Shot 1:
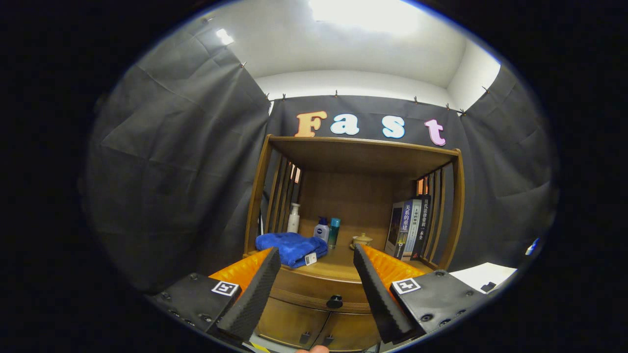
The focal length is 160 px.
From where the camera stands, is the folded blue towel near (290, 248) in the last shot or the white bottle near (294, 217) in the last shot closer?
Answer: the folded blue towel
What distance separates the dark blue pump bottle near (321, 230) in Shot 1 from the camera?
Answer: about 0.633 metres
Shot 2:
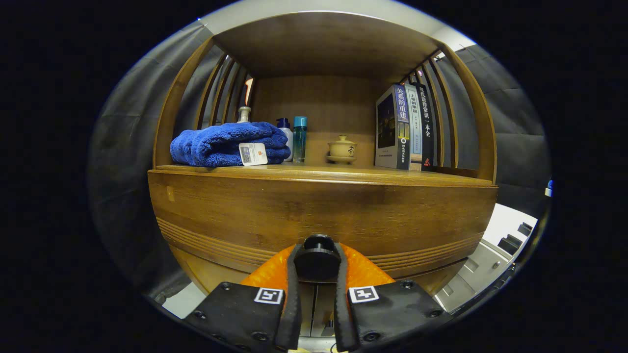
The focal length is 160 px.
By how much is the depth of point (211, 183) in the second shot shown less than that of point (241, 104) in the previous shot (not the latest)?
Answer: 0.878 metres
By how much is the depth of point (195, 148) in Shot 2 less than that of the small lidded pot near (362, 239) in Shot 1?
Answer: 0.436 metres
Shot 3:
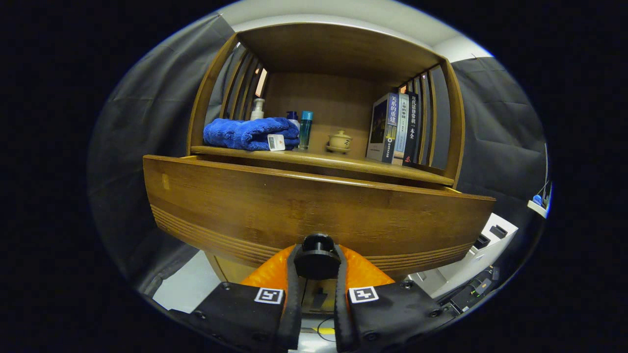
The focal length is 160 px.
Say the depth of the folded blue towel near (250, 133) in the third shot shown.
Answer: about 0.225 metres
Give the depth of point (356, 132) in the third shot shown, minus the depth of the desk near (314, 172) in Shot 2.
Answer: 0.435 metres
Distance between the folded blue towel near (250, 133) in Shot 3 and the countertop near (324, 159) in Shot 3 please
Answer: about 0.127 metres
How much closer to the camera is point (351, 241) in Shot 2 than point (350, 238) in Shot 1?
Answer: 0.528 metres
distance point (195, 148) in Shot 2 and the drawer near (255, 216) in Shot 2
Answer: about 0.112 metres
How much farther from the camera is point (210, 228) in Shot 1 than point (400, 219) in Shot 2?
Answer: 0.637 metres
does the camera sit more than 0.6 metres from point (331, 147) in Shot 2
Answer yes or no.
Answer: no
